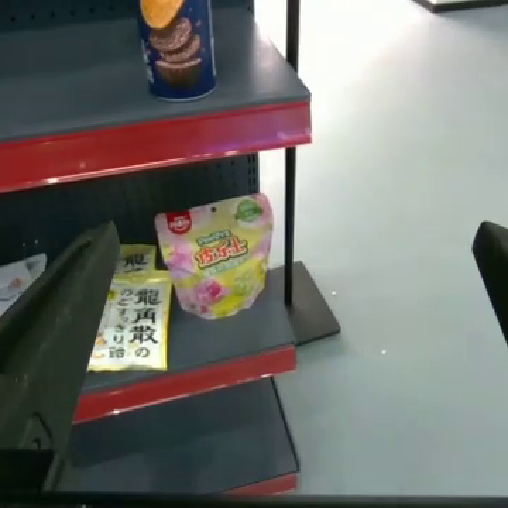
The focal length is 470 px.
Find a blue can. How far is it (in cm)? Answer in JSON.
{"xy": [177, 20], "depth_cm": 39.3}
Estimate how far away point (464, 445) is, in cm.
123.5
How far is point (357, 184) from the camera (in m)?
2.027
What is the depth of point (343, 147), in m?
2.222
